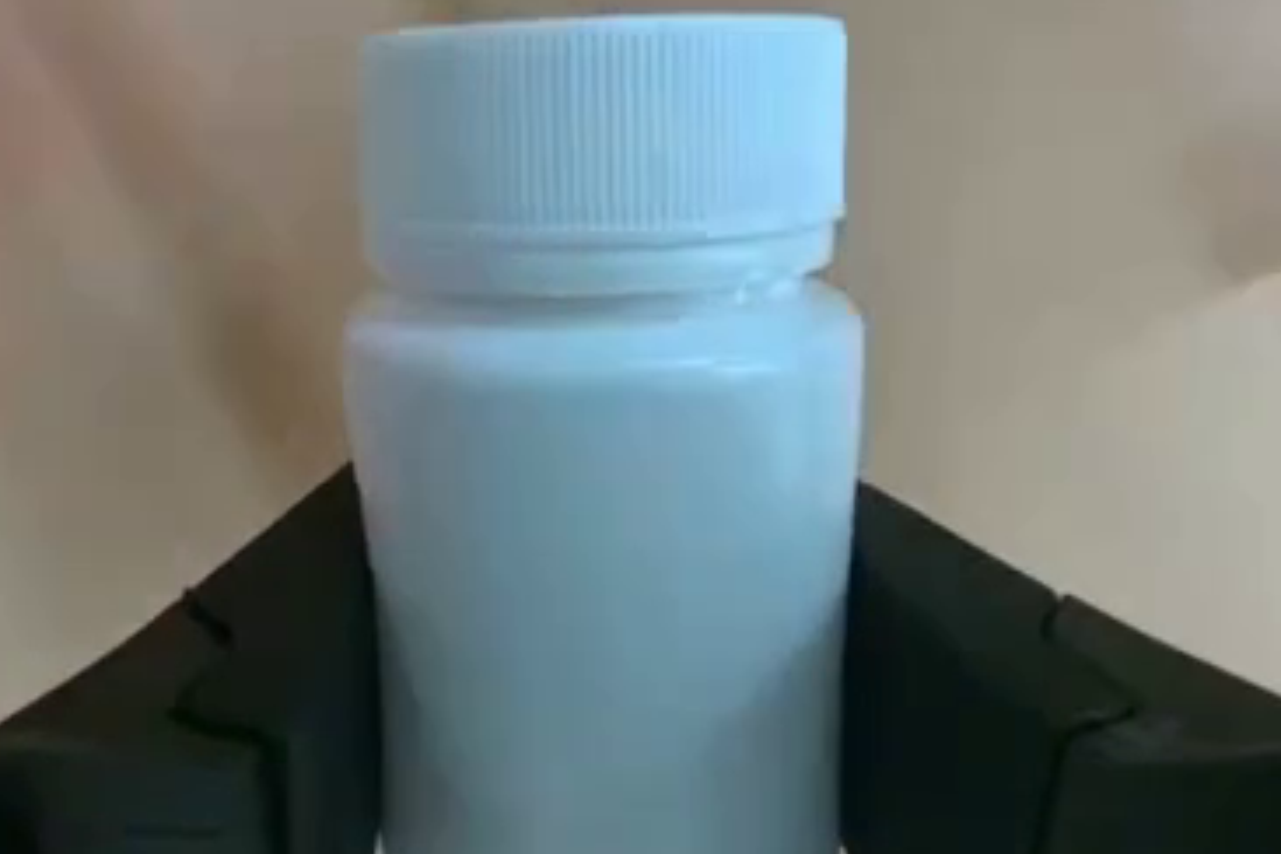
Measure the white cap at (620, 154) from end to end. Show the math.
Real size ≈ 3.3 cm
Endpoints: (362, 154), (841, 154)
Apparent size = 841 - 362 = 479 px
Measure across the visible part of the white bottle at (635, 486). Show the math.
Real size ≈ 3.5 cm
Endpoints: (362, 486), (852, 486)
Apparent size = 852 - 362 = 490 px
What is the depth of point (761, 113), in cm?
7.3
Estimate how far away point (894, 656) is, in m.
0.079
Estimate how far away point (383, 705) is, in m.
0.087
